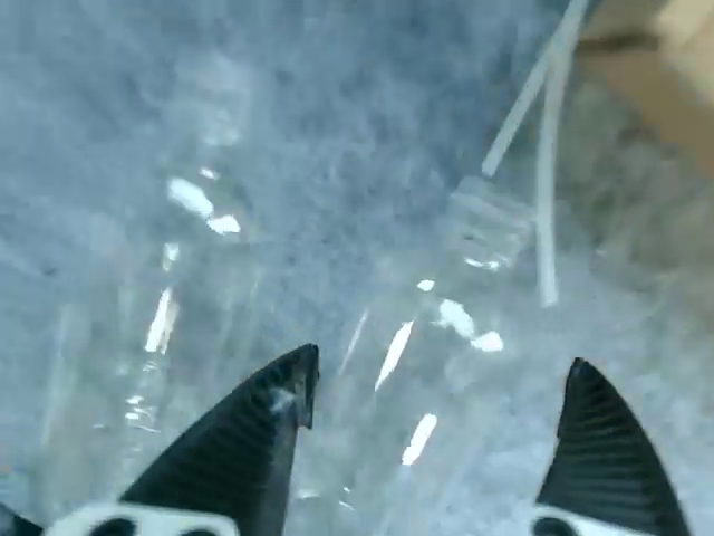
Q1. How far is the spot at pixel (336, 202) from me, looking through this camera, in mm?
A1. It's roughly 125 millimeters from the lens.

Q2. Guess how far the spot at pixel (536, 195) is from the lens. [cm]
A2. 12.3 centimeters, roughly.

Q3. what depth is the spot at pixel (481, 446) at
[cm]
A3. It's roughly 15.0 centimeters from the lens.

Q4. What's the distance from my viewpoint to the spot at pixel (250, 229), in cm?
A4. 12.8 centimeters from the camera.

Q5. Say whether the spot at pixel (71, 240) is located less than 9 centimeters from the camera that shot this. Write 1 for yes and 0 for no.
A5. 0

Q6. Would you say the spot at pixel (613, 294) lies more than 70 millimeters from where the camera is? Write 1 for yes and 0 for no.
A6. 1

